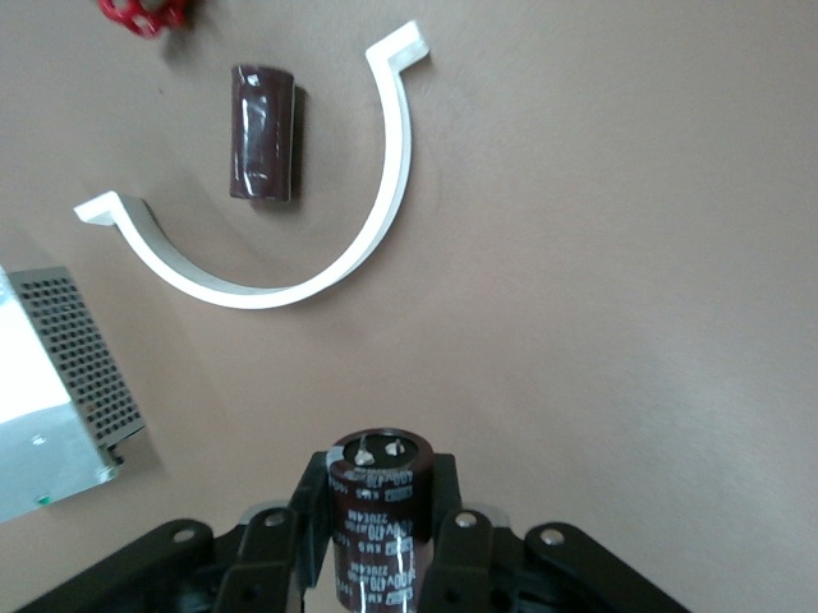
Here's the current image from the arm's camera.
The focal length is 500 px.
If this photo were rotated a quarter turn clockwise, which part would the brown capacitor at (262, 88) end up in, bottom or top? Format: JSON
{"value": "top"}

Is it true that the brown capacitor is anywhere but the left half of the image? Format: JSON
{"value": "no"}

